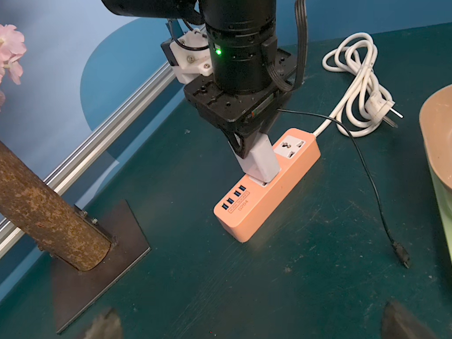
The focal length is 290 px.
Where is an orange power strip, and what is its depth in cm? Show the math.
Position in the image: (244, 210)
Edge pixels: (225, 229), (314, 136)
Span in pixels = sqrt((314 - 225)^2 + (229 - 136)^2) = 129 px
Actual span ≈ 15.3 cm
Depth = focal length * actual span / span in pixels = 290 * 15.3 / 129 = 34.4 cm
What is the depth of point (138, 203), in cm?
46.7
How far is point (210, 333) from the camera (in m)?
0.287
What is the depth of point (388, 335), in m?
0.085
